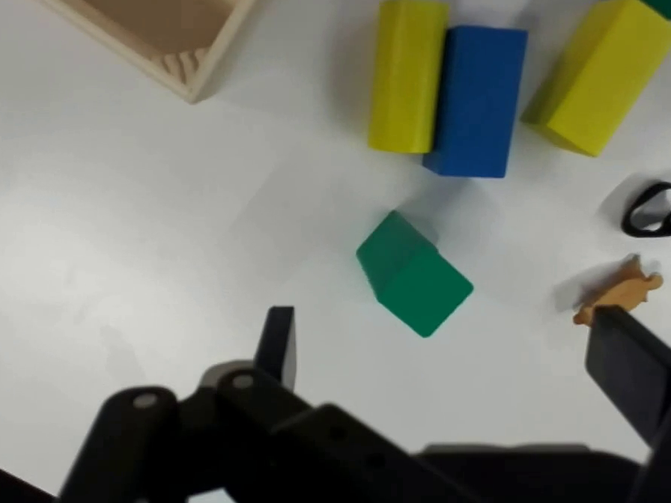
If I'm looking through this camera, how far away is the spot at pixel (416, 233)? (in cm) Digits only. 23
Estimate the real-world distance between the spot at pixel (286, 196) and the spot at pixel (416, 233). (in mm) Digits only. 66
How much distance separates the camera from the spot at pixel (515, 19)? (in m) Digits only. 0.25
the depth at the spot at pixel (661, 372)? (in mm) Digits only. 125
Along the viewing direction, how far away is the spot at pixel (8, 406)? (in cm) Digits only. 28
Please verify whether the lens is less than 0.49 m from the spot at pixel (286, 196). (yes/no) yes
